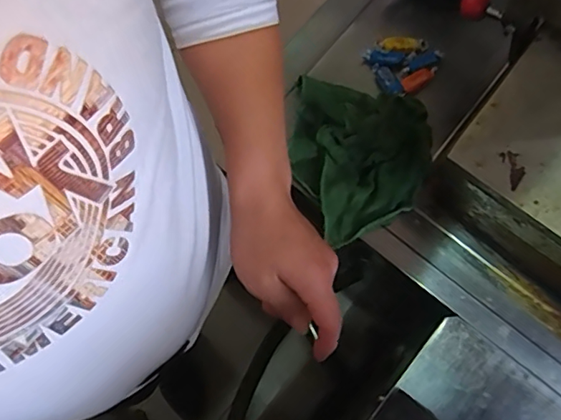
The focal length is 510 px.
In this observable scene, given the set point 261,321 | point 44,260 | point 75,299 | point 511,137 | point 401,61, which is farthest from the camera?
point 261,321

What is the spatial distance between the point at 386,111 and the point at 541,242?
24.0 centimetres

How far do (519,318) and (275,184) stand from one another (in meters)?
0.367

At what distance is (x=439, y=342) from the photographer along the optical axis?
584mm

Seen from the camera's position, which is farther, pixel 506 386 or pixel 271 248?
pixel 506 386

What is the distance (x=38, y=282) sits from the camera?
0.268 meters

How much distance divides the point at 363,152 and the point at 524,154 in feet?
0.688

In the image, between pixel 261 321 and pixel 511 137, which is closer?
pixel 511 137

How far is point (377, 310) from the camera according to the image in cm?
132.1

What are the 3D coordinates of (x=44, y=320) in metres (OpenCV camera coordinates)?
(-0.126, 0.060, 0.286)

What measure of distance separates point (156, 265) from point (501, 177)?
32.2 centimetres

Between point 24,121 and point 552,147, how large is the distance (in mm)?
431

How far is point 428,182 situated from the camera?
24.17 inches

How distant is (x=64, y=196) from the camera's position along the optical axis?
0.815 feet

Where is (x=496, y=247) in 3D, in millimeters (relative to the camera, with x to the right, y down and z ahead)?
(263, 45, 609)

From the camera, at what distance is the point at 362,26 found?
0.802 metres

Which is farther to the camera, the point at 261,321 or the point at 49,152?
the point at 261,321

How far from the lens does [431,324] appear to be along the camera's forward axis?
1.234m

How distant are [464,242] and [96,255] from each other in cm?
47.4

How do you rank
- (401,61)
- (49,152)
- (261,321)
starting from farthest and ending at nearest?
(261,321) → (401,61) → (49,152)

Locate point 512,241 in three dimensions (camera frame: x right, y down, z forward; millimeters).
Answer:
(262, 35, 562)

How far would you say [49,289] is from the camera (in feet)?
0.905

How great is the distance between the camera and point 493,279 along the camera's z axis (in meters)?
0.606
